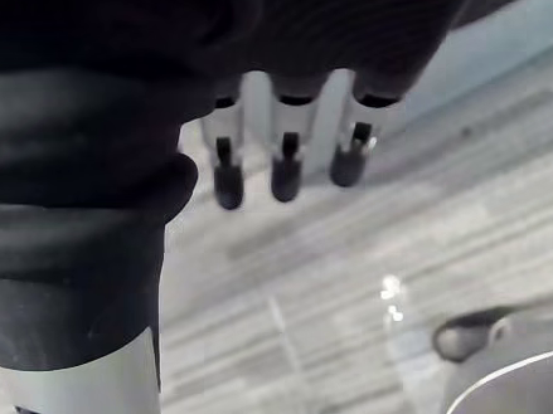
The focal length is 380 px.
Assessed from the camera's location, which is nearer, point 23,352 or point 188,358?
point 23,352

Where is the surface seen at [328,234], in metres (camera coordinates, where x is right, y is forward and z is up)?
(0.078, 0.568, -0.042)

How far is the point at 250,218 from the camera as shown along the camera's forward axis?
61.9 centimetres

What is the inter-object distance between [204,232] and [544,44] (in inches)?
21.71

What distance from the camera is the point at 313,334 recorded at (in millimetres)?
548

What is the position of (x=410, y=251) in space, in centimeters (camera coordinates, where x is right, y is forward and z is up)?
(18.6, 52.6, -6.2)

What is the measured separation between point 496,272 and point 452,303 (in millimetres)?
67

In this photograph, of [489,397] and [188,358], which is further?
[188,358]

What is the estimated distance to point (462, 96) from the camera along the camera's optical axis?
1.775ft

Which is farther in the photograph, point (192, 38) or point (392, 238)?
point (392, 238)

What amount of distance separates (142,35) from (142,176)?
0.063ft

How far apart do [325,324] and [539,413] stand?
36.0 cm

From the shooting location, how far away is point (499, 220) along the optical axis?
1.630 feet

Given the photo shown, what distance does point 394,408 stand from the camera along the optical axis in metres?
0.49

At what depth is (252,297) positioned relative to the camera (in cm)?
59.2

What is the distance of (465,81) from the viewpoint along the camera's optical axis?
0.54 metres

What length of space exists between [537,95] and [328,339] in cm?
42.9

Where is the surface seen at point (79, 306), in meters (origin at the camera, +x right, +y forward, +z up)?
(-0.033, 0.062, -0.017)

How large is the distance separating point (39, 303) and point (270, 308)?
539 mm

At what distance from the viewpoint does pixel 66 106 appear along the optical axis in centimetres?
4.5

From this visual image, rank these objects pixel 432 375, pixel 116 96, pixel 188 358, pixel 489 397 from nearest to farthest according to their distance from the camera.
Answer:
pixel 116 96
pixel 489 397
pixel 432 375
pixel 188 358

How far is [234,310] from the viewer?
59.9 cm

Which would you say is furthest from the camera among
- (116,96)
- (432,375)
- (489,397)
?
(432,375)
